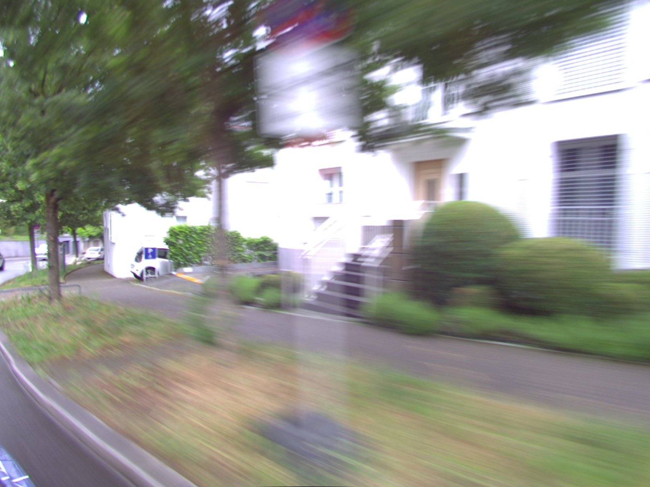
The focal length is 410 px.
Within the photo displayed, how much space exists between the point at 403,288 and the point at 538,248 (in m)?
2.01

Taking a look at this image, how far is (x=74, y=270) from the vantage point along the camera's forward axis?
25.8m

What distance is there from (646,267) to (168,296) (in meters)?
10.1

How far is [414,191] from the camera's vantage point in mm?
10150

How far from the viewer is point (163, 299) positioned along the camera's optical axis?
1054cm

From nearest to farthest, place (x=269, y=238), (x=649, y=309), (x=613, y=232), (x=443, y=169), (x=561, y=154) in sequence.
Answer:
(x=649, y=309)
(x=613, y=232)
(x=561, y=154)
(x=443, y=169)
(x=269, y=238)

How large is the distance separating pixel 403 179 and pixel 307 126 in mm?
8261

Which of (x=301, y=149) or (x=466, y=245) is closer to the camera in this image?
(x=301, y=149)

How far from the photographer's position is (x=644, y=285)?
16.4ft

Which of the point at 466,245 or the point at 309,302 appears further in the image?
the point at 309,302

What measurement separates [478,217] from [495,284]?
1.01m

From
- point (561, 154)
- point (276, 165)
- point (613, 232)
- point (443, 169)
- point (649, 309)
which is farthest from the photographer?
point (276, 165)

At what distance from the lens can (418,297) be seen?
7.13 meters

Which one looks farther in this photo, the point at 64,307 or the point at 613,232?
the point at 64,307

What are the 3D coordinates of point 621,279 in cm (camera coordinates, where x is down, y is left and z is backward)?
(44, -370, -523)

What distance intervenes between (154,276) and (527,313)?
13467 millimetres

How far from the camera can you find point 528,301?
18.6 ft

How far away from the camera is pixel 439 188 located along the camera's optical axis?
31.8 feet

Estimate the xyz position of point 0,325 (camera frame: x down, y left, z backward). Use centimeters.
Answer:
(145, 589, -712)

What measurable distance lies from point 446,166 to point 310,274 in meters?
4.11

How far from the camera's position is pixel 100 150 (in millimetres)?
5370

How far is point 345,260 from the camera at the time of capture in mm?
9283

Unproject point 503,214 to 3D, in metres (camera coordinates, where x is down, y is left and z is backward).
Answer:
(-0.44, -2.79, -6.47)
